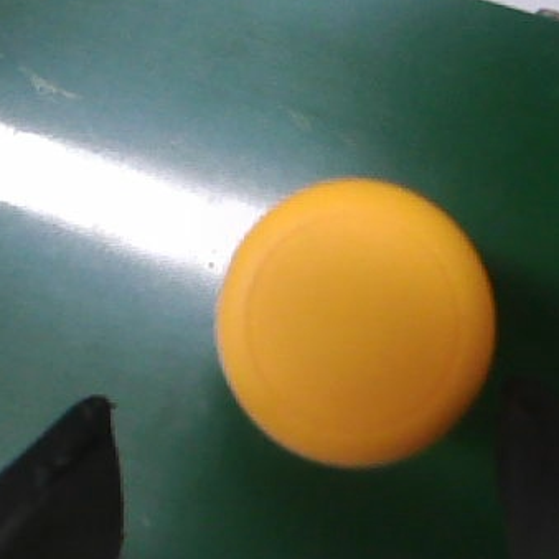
Relative to my fingertips, how far to the side is the yellow button, in cm?
0.6 centimeters right

distance from fingertips to the dark green belt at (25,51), in cm?
~12.1 centimeters

Operator here: in the gripper camera, should I jog up or down to aim at the yellow button?
up

